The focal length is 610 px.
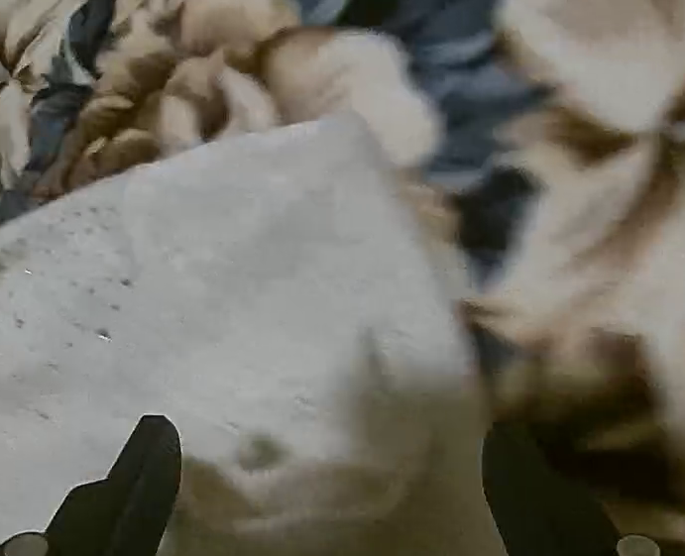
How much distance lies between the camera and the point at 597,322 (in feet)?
0.420

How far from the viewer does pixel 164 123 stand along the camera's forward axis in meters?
0.182

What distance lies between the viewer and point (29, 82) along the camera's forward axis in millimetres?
214

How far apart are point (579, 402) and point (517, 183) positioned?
0.053m

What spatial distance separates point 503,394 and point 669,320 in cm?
4.3

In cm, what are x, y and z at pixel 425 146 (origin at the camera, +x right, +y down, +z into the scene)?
(2.1, -3.2, 14.7)

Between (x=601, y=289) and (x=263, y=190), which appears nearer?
(x=601, y=289)

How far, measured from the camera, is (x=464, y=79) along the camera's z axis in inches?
5.64

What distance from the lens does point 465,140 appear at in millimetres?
143

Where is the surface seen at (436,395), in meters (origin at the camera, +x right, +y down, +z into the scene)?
(0.023, 0.028, 0.143)

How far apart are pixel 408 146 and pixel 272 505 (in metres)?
0.103

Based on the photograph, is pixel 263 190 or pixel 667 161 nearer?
pixel 667 161

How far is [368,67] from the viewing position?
15.3 cm

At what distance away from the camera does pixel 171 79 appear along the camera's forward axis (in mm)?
182

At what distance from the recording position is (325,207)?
0.153 m

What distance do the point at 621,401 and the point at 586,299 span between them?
0.025 metres

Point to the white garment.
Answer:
[175, 309]
